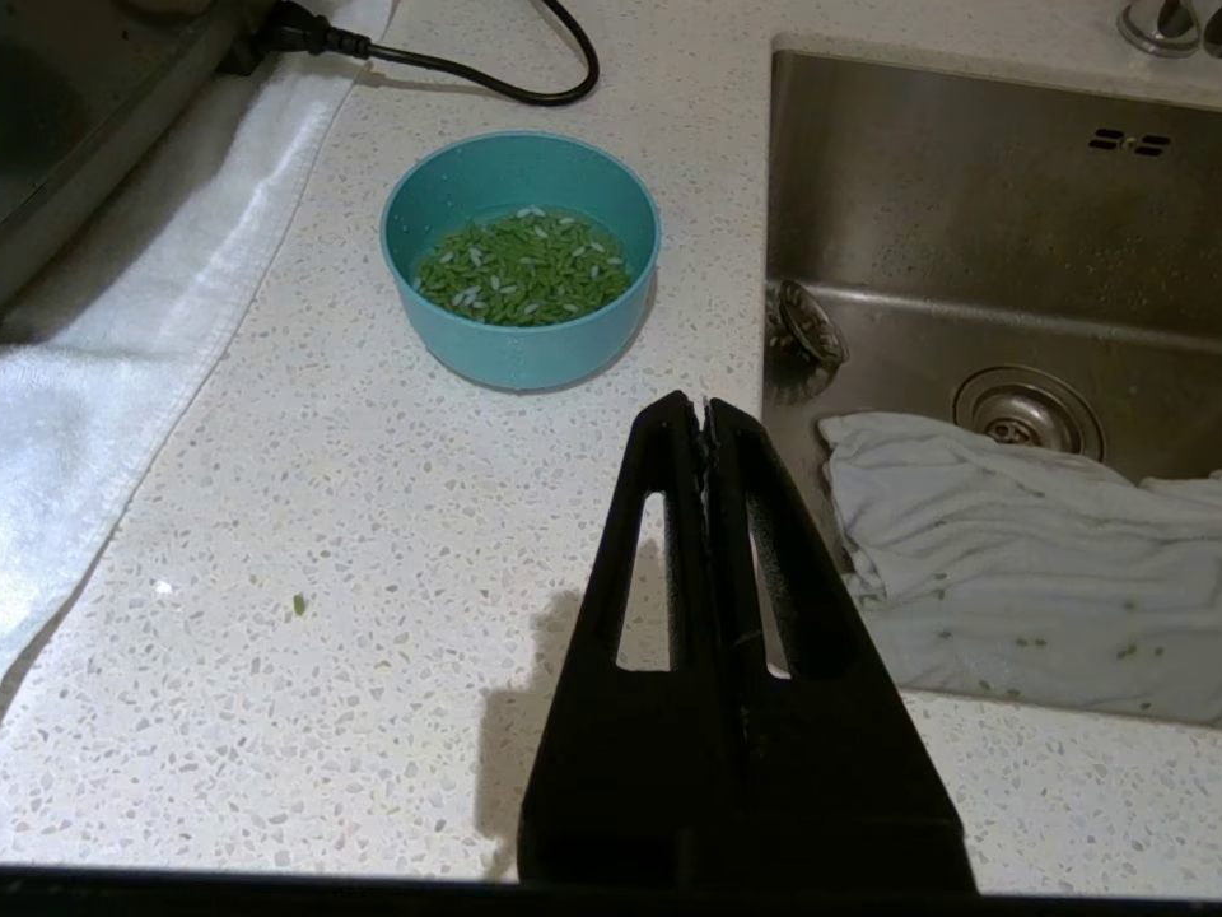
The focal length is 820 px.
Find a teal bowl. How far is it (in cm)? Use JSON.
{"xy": [500, 173], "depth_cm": 34.2}
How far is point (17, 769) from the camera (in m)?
0.255
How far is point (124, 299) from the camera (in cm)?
34.4
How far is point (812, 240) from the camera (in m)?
0.567
